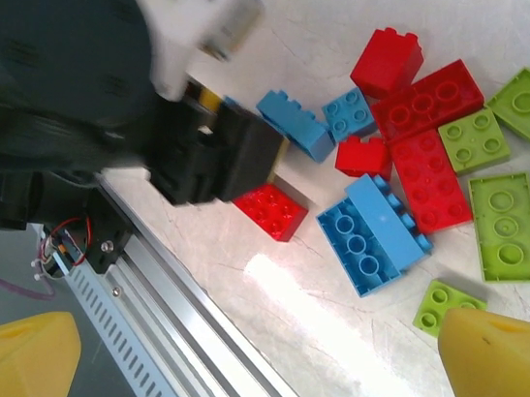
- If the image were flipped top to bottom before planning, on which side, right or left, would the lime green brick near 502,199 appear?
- right
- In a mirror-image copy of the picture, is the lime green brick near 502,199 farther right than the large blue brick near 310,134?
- no
